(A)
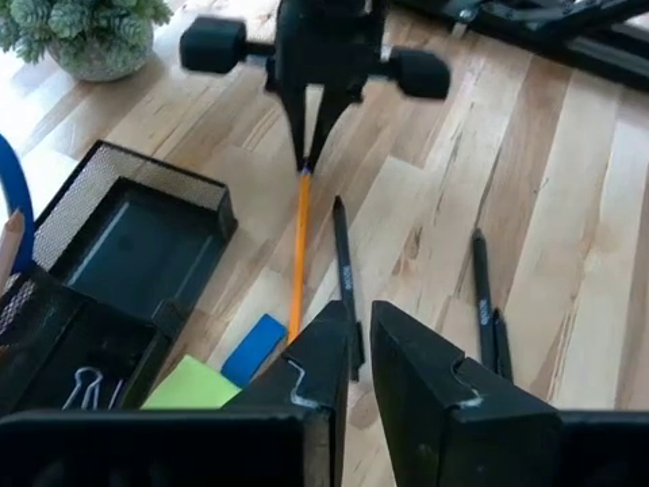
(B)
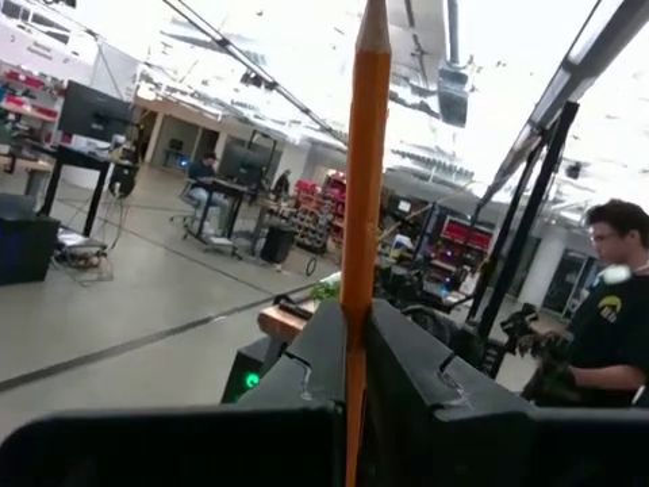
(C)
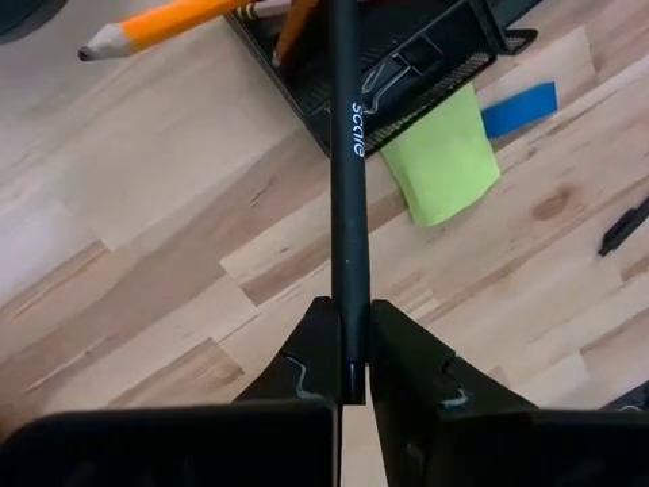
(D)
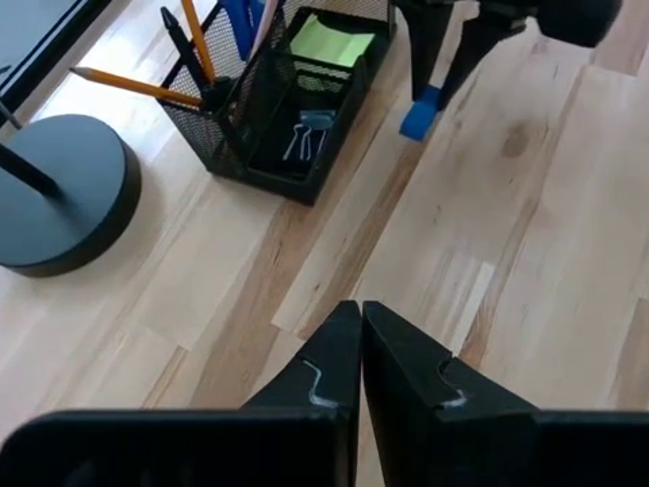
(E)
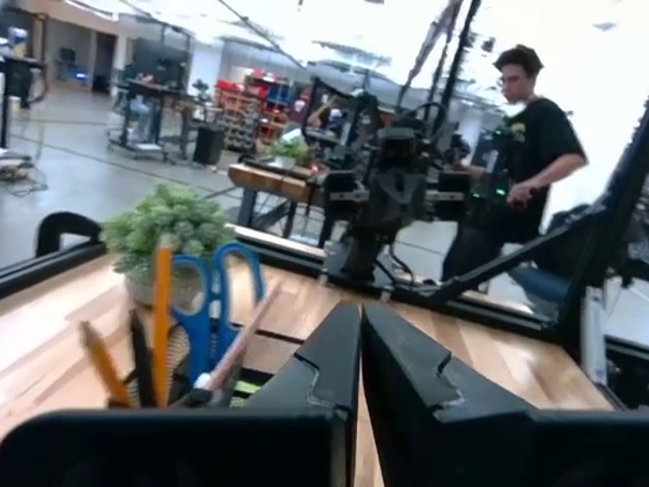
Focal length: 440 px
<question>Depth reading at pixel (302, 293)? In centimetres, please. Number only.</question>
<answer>67.5</answer>
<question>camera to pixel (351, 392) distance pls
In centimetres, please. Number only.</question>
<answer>6.3</answer>
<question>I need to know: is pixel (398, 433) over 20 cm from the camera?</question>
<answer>Nope.</answer>
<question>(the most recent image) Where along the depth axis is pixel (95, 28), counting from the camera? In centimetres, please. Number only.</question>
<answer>471.3</answer>
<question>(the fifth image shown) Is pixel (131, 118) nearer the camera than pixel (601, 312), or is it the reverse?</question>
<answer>pixel (601, 312)</answer>
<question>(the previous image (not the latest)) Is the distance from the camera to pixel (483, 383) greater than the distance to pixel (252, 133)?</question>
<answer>Nope.</answer>
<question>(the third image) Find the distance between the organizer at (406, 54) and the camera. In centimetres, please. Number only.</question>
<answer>25.0</answer>
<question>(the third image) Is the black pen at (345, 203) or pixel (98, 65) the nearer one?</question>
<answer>black pen at (345, 203)</answer>
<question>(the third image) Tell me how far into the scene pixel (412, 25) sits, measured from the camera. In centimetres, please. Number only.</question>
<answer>23.7</answer>
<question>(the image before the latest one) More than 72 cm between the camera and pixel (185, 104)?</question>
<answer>Nope.</answer>
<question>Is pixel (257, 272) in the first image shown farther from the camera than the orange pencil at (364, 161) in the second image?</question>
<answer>Yep.</answer>
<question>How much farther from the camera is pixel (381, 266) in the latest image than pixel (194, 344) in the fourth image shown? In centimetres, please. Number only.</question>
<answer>43.9</answer>
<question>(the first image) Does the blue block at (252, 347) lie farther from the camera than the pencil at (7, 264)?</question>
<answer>Yep.</answer>
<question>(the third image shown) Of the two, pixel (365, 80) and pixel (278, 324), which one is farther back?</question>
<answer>pixel (278, 324)</answer>
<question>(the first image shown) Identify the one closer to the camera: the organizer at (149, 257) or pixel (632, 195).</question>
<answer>organizer at (149, 257)</answer>
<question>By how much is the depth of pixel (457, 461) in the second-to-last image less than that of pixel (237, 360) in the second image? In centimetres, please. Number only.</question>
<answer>208.6</answer>
